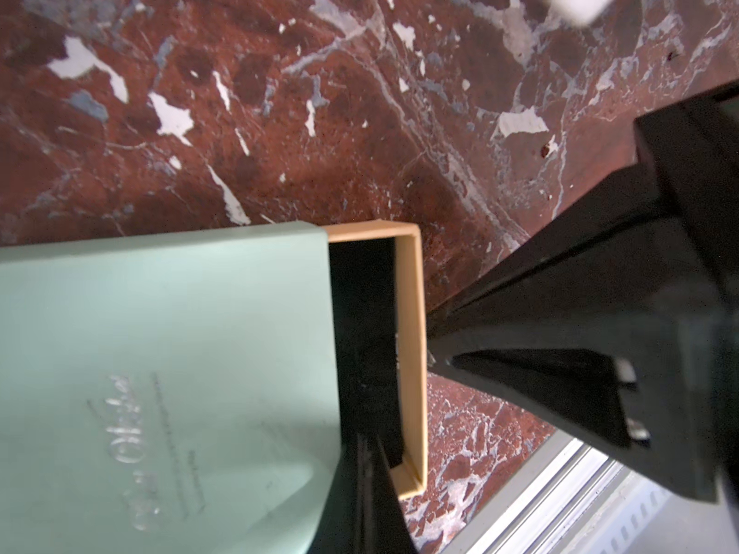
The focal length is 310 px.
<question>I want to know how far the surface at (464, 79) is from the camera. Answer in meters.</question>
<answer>0.122 m</answer>
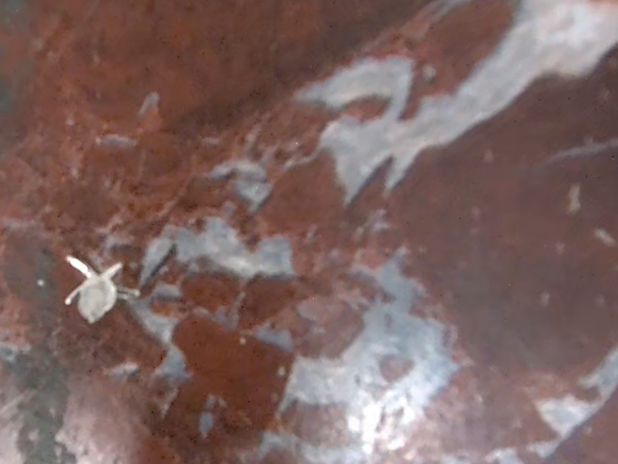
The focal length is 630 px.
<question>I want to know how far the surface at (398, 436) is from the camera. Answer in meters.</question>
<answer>0.109 m</answer>
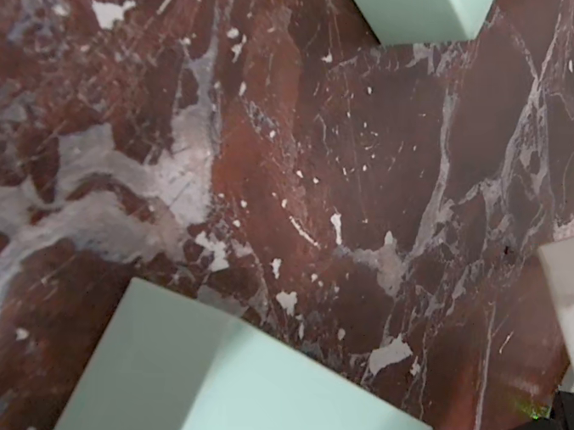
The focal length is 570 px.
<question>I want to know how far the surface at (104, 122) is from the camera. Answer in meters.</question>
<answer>0.127 m</answer>
